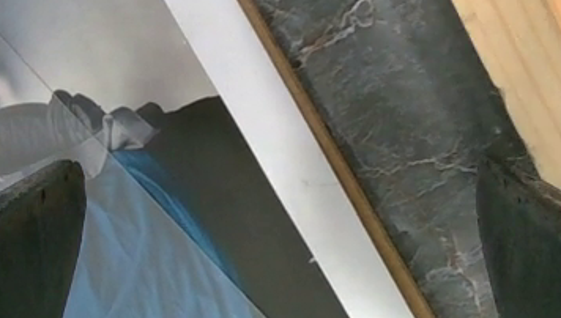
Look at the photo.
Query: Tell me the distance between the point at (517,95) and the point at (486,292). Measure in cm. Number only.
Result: 5.0
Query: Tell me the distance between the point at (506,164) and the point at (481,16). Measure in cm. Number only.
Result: 3.1
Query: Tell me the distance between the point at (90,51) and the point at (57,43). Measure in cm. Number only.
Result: 1.0
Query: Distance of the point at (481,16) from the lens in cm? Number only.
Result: 13.4
